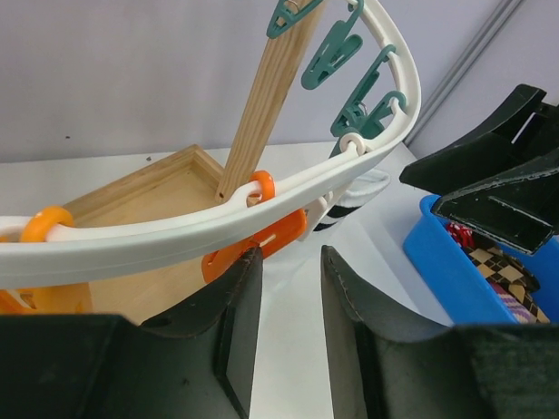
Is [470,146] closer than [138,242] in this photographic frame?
No

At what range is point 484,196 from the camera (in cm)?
22.5

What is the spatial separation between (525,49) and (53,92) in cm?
91.5

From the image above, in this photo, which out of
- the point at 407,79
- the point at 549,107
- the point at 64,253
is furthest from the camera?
the point at 549,107

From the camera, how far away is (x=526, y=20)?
0.742 meters

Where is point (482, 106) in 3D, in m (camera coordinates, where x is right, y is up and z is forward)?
(0.496, 0.252, 0.848)

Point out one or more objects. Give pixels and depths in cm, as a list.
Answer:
- orange clip (266, 239): 14.6 cm

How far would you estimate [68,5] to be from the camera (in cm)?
44.5

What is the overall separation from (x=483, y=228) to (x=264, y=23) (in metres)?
0.490

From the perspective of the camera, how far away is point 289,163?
79.6cm

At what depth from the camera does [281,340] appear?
1.738 feet

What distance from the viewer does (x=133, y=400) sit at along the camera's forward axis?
38 millimetres

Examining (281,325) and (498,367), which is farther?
(281,325)

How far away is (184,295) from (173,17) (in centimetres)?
40.0

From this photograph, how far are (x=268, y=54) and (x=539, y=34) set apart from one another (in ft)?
2.154

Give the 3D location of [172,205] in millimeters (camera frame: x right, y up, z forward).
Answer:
(-183, 7, 612)

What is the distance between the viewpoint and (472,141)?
26.4 centimetres

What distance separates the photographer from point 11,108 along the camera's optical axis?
51.4 cm
